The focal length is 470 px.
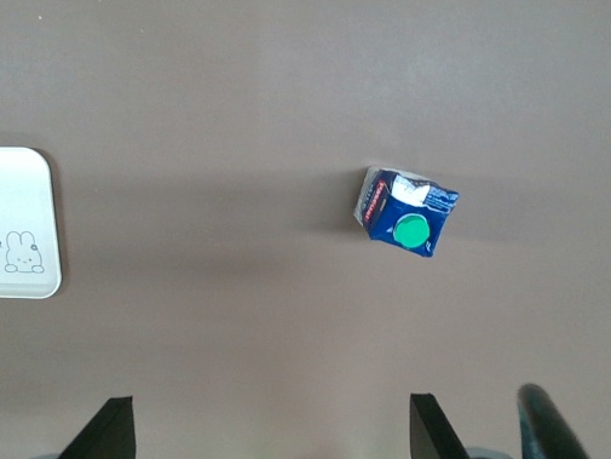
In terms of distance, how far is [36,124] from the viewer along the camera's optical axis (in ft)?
2.087

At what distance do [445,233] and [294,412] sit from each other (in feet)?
1.169

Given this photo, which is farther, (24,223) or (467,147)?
(24,223)

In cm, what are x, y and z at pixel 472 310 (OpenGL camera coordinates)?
(23.9, -11.6, -66.9)

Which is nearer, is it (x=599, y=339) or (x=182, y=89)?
(x=182, y=89)

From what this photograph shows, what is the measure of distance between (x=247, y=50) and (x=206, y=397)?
51.3 centimetres

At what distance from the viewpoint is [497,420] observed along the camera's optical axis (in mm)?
707

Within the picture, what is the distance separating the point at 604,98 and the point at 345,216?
36.2cm

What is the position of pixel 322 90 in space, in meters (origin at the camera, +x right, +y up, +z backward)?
(0.022, 0.181, -0.609)

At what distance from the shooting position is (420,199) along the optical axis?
436mm

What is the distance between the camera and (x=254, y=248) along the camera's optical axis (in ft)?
2.176

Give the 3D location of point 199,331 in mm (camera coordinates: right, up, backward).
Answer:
(-159, -152, -697)

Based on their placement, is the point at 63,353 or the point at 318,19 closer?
the point at 318,19

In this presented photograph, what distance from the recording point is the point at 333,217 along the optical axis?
0.647 meters

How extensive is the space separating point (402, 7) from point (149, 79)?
1.107 ft

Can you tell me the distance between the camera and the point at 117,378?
2.371 ft

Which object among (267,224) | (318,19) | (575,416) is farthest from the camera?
(575,416)

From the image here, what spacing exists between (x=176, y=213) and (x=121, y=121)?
0.143 m

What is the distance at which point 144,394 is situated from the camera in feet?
2.384

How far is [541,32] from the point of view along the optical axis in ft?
1.903

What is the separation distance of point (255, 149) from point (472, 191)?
0.297 meters

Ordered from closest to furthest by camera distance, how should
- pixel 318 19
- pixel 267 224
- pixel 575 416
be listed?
pixel 318 19
pixel 267 224
pixel 575 416

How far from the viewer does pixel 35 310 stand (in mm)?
703
